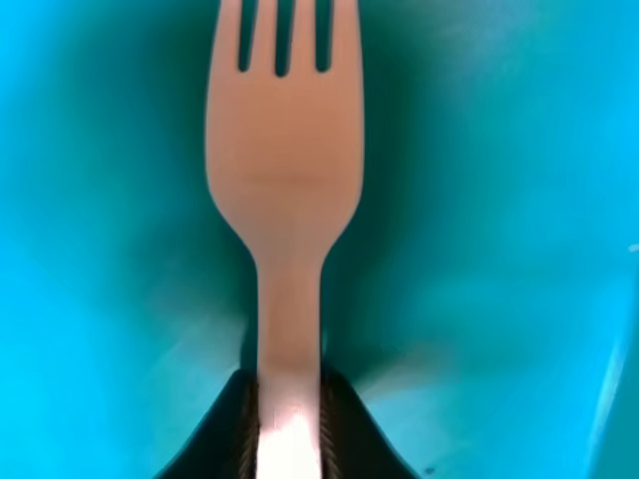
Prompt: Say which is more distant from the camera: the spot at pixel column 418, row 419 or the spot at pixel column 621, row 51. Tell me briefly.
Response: The farther one is the spot at pixel column 418, row 419.

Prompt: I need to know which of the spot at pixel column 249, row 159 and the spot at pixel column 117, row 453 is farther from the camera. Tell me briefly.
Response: That would be the spot at pixel column 117, row 453.

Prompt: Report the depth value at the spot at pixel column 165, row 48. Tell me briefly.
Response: The camera is 2.9 in from the spot at pixel column 165, row 48.

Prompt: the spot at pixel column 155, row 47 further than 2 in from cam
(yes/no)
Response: Yes

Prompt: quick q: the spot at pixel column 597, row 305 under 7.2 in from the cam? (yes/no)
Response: Yes

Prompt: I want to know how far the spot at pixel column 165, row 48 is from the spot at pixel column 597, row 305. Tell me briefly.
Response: Roughly 3.7 in.

